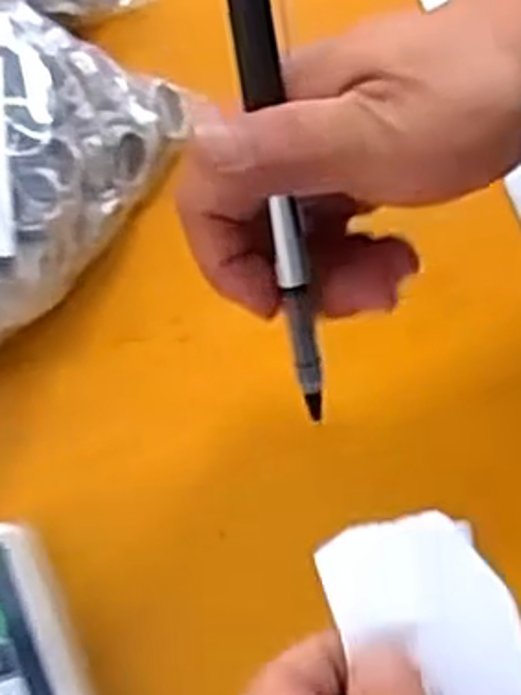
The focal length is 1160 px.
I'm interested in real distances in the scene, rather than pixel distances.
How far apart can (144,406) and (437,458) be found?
11.0 cm

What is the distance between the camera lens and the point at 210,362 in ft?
1.430

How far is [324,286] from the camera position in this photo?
34.3cm

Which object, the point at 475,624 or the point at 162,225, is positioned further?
the point at 162,225

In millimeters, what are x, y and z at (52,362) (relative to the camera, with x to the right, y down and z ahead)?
(-78, 6, 439)

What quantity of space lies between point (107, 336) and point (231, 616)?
0.379 ft

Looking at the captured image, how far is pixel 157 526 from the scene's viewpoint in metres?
0.415

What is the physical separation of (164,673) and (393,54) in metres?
0.225

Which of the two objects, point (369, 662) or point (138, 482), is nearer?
point (369, 662)

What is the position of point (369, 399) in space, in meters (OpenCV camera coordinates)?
(0.040, 0.019, 0.428)

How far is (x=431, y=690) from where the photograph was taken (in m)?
0.296

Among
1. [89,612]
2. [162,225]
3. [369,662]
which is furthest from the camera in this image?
[162,225]

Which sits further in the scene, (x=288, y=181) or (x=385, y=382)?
(x=385, y=382)

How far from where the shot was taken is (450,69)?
309 millimetres

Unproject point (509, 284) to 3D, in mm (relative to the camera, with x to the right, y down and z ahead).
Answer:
(94, -23, 440)

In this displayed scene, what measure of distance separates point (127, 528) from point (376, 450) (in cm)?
9.5

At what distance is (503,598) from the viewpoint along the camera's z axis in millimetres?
312

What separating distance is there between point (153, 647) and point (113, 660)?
0.015 m

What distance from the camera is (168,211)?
17.83 inches

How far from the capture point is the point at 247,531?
41.7cm

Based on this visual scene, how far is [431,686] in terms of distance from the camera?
0.973 ft

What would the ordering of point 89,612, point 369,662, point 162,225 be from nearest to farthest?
point 369,662
point 89,612
point 162,225

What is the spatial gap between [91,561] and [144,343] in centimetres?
8.5
